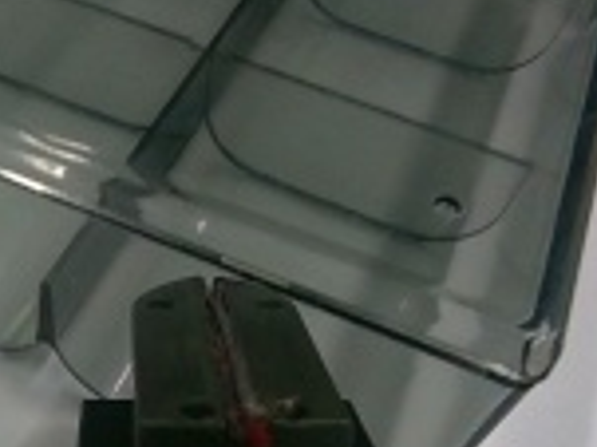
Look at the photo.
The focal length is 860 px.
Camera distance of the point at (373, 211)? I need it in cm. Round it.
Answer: 17 centimeters.
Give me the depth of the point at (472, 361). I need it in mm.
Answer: 98 millimeters.
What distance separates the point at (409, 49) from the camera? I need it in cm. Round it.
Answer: 21 centimeters.
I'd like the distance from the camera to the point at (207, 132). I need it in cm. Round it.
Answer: 17 centimeters.
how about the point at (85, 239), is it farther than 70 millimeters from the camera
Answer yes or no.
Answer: Yes.
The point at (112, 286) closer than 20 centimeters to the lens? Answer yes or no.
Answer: Yes.
